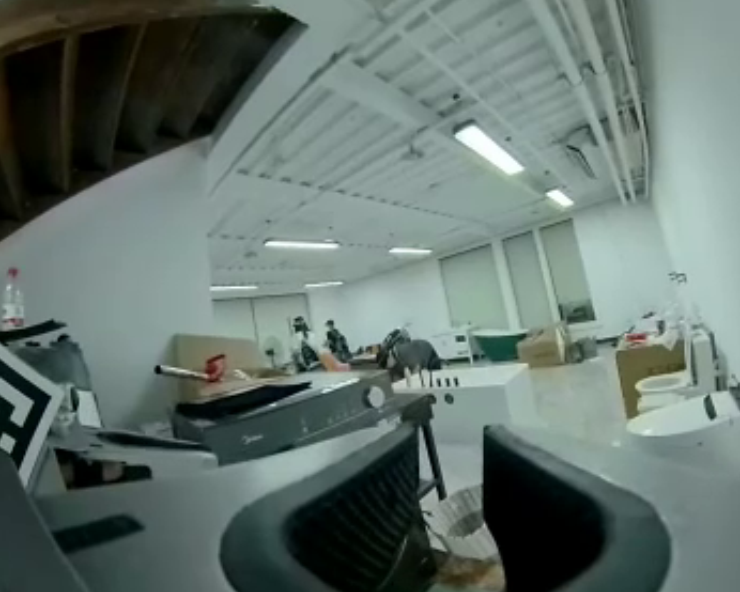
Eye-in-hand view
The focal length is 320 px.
> What's the depth to pixel column 424, row 101? Answer in metres.
2.40m
> What's the depth to pixel column 315, row 281? Answer in metres.
5.96m
> What's the depth to pixel column 208, row 150? Answer in metres.
2.41m
> What's the depth to pixel column 189, row 35? Answer in metres.
1.19m
> What's the depth to pixel column 706, row 88? Answer in metres.
0.67m
